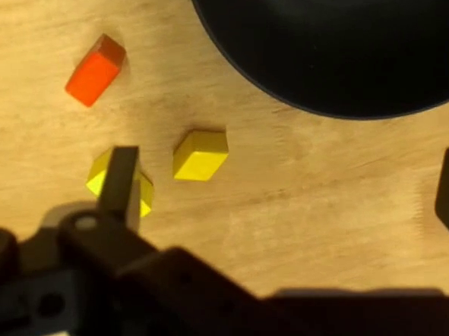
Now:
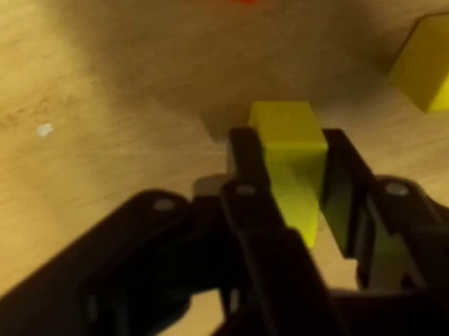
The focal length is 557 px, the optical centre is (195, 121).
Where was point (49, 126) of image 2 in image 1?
out of view
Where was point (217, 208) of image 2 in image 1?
on the gripper
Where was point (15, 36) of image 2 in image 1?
out of view
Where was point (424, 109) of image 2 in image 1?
[173, 176]
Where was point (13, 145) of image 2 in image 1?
out of view
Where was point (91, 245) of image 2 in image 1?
on the gripper
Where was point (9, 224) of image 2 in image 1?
out of view
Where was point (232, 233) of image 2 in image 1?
on the gripper
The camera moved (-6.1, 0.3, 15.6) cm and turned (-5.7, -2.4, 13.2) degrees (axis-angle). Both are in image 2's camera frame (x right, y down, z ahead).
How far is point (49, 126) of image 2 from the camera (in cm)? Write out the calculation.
In image 1: out of view, so can't triangulate
Depth ~ 18.1 cm
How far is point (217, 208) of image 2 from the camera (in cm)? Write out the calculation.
In image 1: it moves with the camera, so can't triangulate
Depth ~ 12.8 cm
